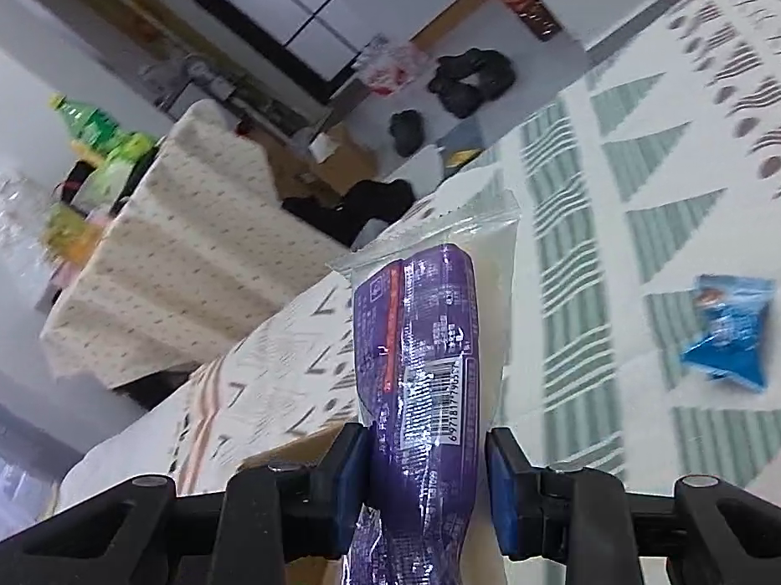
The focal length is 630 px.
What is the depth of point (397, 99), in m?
2.499
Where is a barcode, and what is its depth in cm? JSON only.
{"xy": [435, 396], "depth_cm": 13.0}
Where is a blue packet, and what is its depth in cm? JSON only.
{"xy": [733, 305], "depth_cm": 27.8}
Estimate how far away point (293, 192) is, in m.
2.119
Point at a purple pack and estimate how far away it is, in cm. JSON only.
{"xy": [417, 324], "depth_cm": 13.9}
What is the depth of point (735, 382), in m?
0.278
